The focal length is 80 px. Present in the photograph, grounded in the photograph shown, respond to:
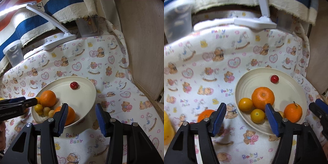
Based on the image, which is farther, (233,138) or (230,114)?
(230,114)

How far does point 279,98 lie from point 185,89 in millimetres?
266

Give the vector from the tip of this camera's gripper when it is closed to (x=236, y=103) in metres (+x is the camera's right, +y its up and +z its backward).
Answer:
(-0.017, -0.004, -0.019)

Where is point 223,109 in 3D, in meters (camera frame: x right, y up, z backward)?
(-0.031, -0.038, -0.098)

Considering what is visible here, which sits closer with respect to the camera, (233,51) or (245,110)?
(245,110)

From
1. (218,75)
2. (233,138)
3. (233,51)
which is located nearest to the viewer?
(233,138)

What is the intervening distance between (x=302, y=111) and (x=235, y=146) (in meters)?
0.18

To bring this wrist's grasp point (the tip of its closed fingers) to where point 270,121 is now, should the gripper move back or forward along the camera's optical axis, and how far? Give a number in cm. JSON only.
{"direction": "back", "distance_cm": 4.5}

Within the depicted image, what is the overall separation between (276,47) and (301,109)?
19.3 centimetres

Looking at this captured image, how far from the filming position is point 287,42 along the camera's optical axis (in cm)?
21.8

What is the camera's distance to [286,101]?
183 millimetres

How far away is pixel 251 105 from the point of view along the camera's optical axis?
150 millimetres

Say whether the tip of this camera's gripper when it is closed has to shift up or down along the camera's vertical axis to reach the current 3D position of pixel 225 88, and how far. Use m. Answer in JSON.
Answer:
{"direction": "up", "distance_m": 0.020}

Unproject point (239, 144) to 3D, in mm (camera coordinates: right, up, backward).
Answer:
(-12, -121, -113)

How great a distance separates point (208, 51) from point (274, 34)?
184 millimetres

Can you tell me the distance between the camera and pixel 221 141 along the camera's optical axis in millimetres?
113

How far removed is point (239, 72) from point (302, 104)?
0.20 meters

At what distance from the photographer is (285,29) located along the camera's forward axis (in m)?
0.21

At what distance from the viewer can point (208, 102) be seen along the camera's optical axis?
0.565ft

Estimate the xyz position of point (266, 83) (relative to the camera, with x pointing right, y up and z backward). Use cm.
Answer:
(6.1, -0.5, -21.9)

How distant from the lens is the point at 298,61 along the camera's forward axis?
11.17 inches

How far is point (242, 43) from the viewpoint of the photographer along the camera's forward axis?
0.17 meters

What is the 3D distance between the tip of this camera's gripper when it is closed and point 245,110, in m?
0.03

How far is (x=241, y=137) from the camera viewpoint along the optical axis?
125 mm

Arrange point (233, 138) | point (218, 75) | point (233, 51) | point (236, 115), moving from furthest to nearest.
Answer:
point (218, 75) > point (233, 51) > point (236, 115) > point (233, 138)

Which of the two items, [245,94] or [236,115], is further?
[245,94]

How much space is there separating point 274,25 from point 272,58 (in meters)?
0.12
